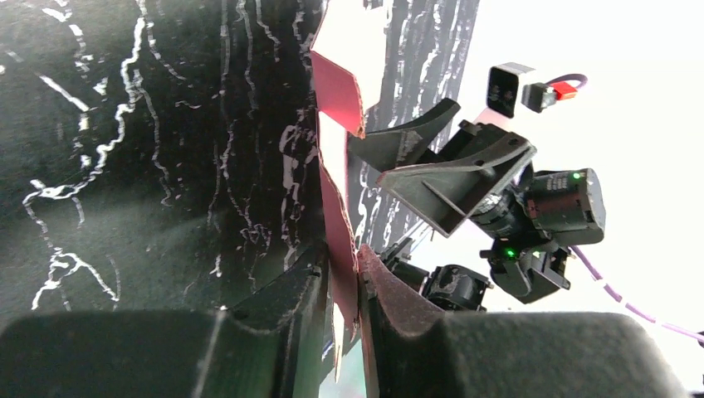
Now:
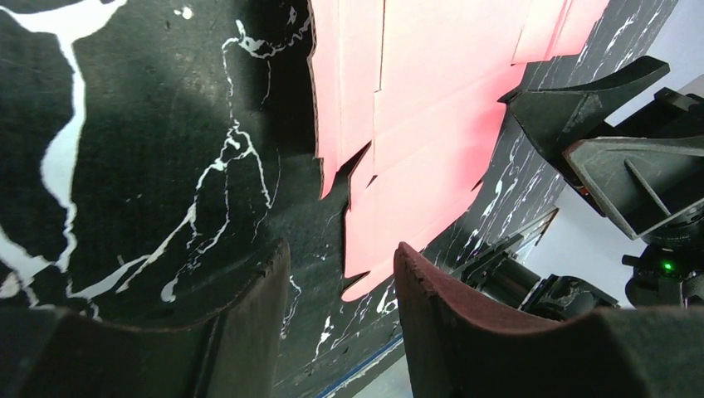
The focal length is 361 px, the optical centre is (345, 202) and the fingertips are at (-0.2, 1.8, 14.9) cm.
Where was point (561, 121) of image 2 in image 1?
[393, 153]
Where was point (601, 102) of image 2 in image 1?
[420, 135]
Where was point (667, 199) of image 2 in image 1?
[464, 204]
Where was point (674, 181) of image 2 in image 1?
[465, 190]
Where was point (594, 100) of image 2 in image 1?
[414, 135]
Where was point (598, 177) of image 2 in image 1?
[408, 195]
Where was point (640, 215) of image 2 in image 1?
[449, 218]
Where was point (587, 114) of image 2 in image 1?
[413, 145]
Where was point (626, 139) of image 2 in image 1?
[417, 166]
